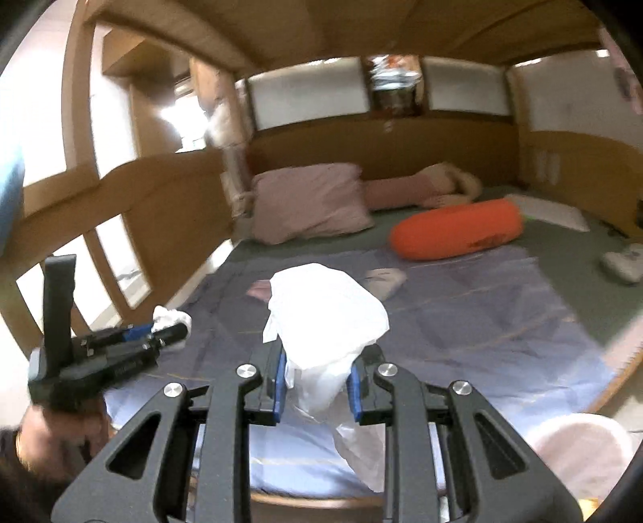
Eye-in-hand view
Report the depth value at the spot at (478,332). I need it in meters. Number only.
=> 0.391
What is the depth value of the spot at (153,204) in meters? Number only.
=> 0.604
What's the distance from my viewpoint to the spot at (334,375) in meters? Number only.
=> 0.087
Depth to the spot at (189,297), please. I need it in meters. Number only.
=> 0.698
